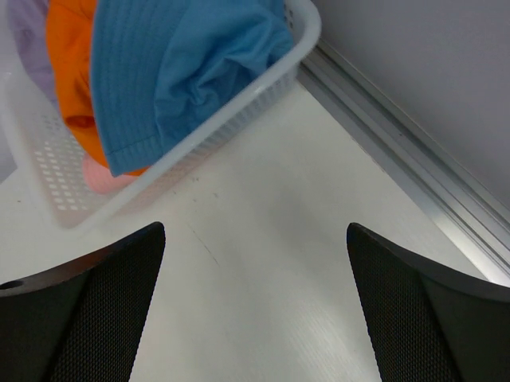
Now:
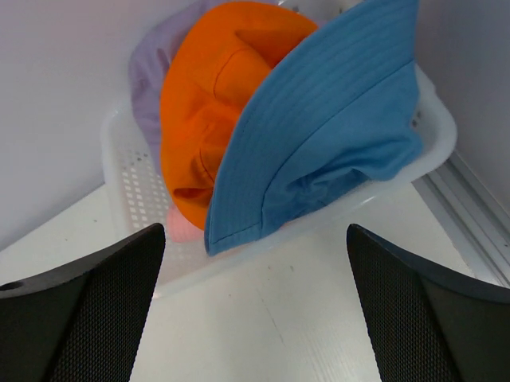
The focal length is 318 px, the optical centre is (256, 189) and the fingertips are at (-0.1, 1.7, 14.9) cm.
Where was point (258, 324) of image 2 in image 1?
[193, 254]
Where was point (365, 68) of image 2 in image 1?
out of view
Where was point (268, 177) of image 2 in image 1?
[149, 82]
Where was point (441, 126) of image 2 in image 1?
[309, 17]
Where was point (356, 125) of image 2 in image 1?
[215, 10]
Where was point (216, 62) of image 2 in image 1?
out of view
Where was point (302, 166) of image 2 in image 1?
[180, 65]
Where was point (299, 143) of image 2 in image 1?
[167, 38]
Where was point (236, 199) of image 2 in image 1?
[120, 105]
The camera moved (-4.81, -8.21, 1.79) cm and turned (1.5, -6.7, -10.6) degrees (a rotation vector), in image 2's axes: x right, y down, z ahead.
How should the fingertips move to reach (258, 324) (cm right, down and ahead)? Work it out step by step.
Same point in image 1: (193, 254)
Lens distortion: small
With the camera's turn undone = (193, 254) rotated by (-1.5, 6.7, 10.6) degrees = (219, 252)
Disparity in y = 252 − 324 = -72 px
Pixels from centre = 252 − 189 = 63 px
Depth = (focal length × move down − pixels from centre × move ahead) ÷ disparity = (318 × (-8.21) − 63 × 1.79) ÷ (-72) = (-2610.78 − 112.77) ÷ (-72) = -2723.55 ÷ (-72) = 37.8 cm
Right of the camera ≈ 0.3 cm
Down from the camera ≈ 16.3 cm
From the fingertips = (right, down, depth) − fingertips = (0.3, 16.3, 37.8) − (-0.1, 1.7, 14.9) = (0.4, 14.6, 22.9) cm
Between the fingers? no
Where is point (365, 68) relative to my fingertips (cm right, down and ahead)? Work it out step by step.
Same point in image 1: out of view, so can't triangulate
Depth ≈ 20.7 cm
Right of the camera = (x − centre x) × depth ÷ focal length = (365 − 256) × 20.7 ÷ 318 = 7.1 cm
Down from the camera = (y − centre y) × depth ÷ focal length = (68 − 189) × 20.7 ÷ 318 = -7.9 cm
From the fingertips = (right, down, depth) − fingertips = (7.1, -7.9, 20.7) − (-0.1, 1.7, 14.9) = (7.2, -9.6, 5.8) cm
Between the fingers? no
